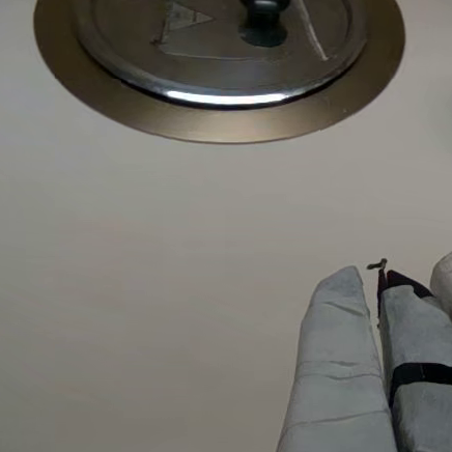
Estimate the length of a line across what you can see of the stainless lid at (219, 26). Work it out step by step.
Actual span ≈ 22.1 cm
Opposite edges: (75, 26), (365, 26)
Span in the image = 365 - 75 = 290 px
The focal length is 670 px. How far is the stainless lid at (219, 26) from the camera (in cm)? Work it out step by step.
Distance from the camera = focal length · actual span / span in the image = 670 · 22.1 / 290 = 51.1 cm
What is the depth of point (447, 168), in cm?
47.3
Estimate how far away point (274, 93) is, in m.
0.48
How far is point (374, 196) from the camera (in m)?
0.45
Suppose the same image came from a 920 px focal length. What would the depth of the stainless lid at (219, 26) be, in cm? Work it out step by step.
Distance from the camera = focal length · actual span / span in the image = 920 · 22.1 / 290 = 70.1 cm
